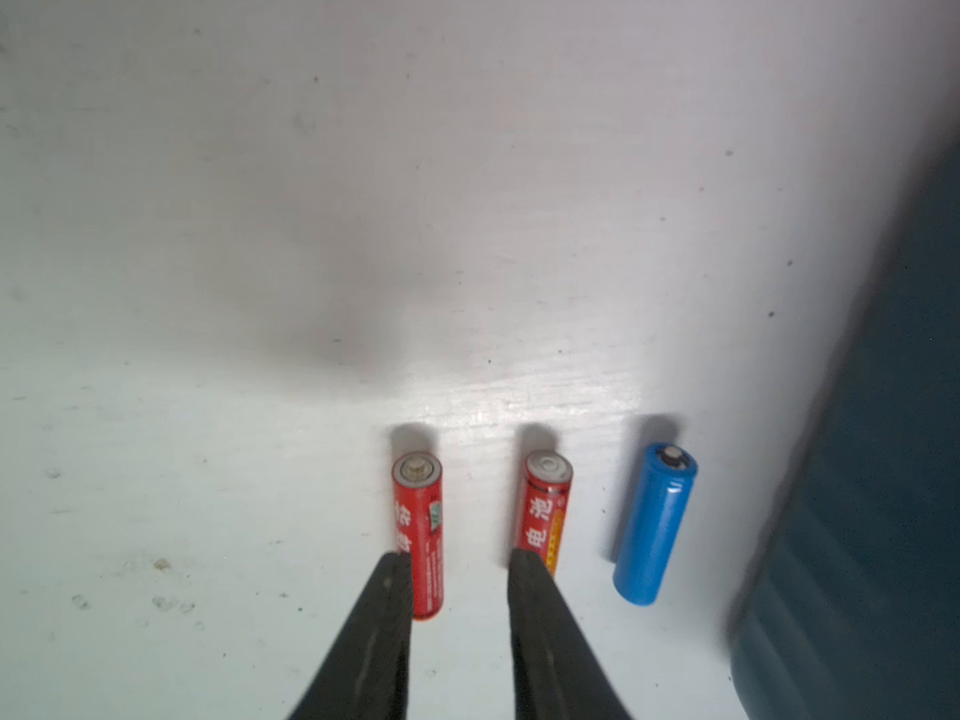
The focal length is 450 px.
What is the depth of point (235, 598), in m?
0.137
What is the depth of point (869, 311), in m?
0.119
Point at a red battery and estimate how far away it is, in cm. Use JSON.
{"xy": [418, 534], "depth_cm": 11.8}
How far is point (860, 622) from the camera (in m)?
0.111
